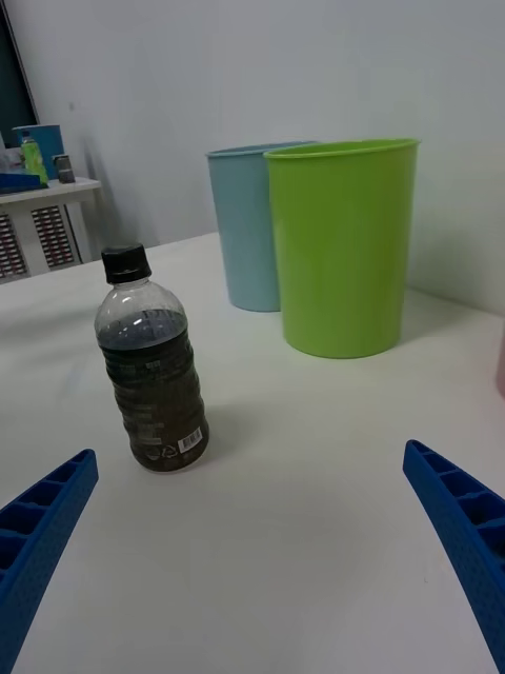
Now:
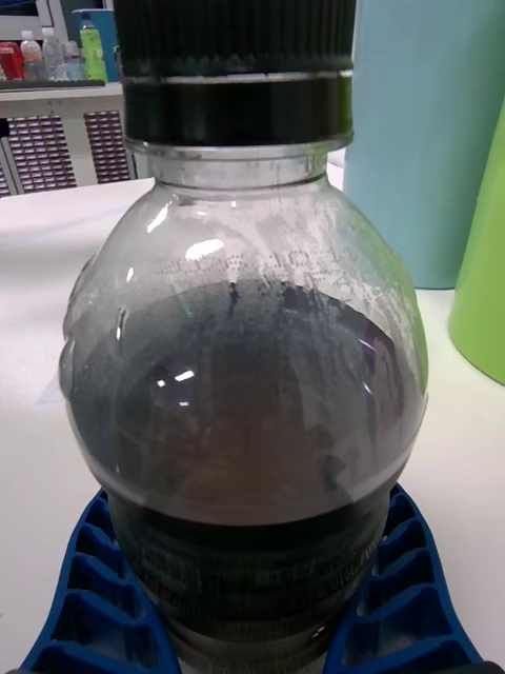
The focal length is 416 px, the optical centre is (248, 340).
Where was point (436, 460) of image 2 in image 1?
[259, 389]
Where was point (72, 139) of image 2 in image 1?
[21, 232]
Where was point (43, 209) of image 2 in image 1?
[19, 293]
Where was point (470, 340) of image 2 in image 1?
[286, 335]
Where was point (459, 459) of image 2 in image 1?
[270, 387]
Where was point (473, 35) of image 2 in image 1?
[259, 186]
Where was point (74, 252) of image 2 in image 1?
[51, 320]
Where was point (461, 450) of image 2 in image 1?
[272, 384]
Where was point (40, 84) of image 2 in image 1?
out of view
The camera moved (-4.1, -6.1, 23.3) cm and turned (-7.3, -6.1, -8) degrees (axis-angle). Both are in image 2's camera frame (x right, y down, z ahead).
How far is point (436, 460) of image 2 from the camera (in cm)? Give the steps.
Same point in image 1: (259, 389)
Lens distortion: small
With the camera's turn undone = (259, 389) rotated by (7.3, 6.1, 8) degrees = (300, 340)
Shift in x = 300 - 436 = -136 px
Pixels from centre = 300 - 248 = 52 px
Depth = (focal length * move right - pixels from centre * move ahead) / shift = (416 * (-4.1) - 52 * 23.3) / (-136) = (-1705.6 - 1211.6) / (-136) = -2917.2 / (-136) = 21.4 cm
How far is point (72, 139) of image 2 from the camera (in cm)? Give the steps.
Same point in image 1: (21, 232)
Lens distortion: small
With the camera's turn undone = (21, 232) rotated by (7.3, 6.1, 8) degrees = (87, 152)
Shift in x = 87 - 72 = 15 px
Pixels from centre = 87 - 248 = -161 px
Depth = (focal length * move right - pixels from centre * move ahead) / shift = (416 * (-4.1) - (-161) * 23.3) / 15 = (-1705.6 - (-3751.3)) / 15 = 2045.7 / 15 = 136.4 cm
